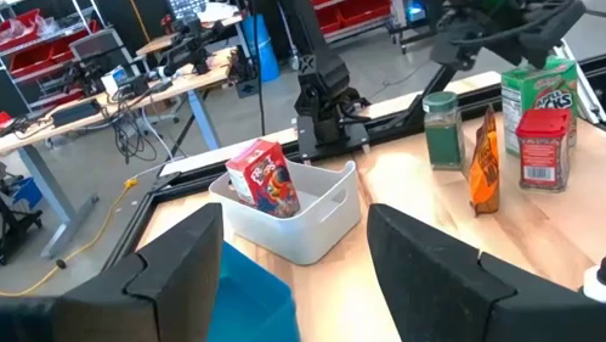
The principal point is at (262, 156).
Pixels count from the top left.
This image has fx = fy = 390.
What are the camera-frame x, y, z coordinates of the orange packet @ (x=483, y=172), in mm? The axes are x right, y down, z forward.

254, 19, 447

